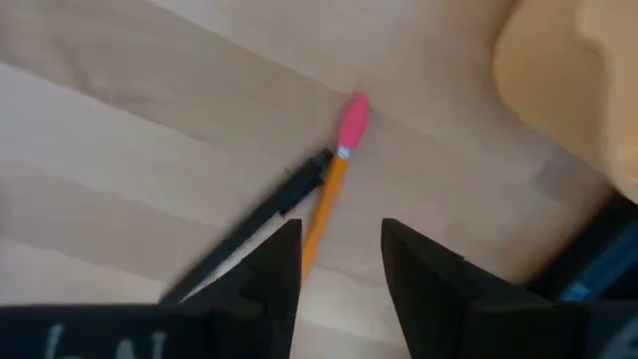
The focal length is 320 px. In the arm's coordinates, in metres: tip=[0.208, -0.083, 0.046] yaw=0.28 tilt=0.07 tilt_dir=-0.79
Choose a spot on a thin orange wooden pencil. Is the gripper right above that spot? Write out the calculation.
Thin orange wooden pencil: pixel (355, 116)
Going straight down, the gripper lands at: (337, 168)
Error right in the image ≈ 0.008 m
Error up in the image ≈ 0.026 m
Image right, in the arm's axes = (cos(yaw), sin(yaw)) = (cos(0.28), sin(0.28)) = (0.961, 0.276)
Image up, in the arm's axes = (-sin(yaw), cos(yaw)) = (-0.276, 0.961)
Move = error right × image right + error up × image up = 0.008 × (0.961, 0.276) + 0.026 × (-0.276, 0.961) = (0.001, 0.027) m
Target = tip + move = (0.208, -0.083) + (0.001, 0.027) = (0.209, -0.056) m
Length of the move = √(0.001² + 0.027²) = 0.027 m
Lined up (within 0.02 m)? 0.027 ≥ 0.02, so no
